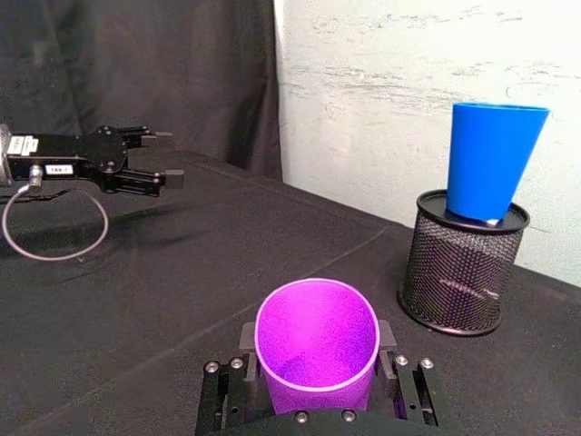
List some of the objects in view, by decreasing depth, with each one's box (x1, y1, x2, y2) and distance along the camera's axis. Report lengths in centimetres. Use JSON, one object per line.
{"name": "black mesh pencil holder", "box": [399, 190, 529, 336], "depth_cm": 26.9}
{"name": "blue cup", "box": [447, 103, 549, 223], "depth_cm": 24.3}

